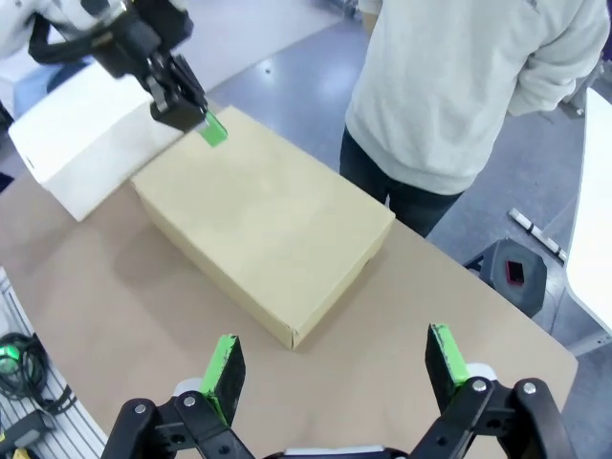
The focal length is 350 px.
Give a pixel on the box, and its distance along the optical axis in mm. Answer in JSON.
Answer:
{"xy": [263, 225], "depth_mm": 452}

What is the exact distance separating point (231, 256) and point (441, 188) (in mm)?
494

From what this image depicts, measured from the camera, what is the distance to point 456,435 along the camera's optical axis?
0.078 meters

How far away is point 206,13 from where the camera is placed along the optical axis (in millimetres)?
2837

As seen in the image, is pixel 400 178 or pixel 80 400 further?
pixel 400 178

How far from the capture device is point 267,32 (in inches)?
103.42

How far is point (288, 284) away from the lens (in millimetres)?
414

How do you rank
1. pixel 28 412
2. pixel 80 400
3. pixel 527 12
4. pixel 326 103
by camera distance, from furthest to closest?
pixel 326 103 > pixel 28 412 > pixel 80 400 > pixel 527 12

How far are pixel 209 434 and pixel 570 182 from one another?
2609 millimetres

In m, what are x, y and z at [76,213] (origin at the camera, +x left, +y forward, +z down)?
(0.432, 0.556, -0.047)

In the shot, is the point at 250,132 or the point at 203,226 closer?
the point at 203,226

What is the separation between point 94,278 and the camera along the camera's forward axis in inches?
20.69

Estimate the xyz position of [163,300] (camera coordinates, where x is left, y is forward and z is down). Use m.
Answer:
(0.226, 0.517, 0.100)

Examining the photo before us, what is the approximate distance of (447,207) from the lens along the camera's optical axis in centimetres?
80.2

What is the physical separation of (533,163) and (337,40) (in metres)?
1.844

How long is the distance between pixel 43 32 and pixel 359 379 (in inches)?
22.23

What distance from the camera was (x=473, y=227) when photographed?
5.374 ft

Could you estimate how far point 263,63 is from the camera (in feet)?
7.849
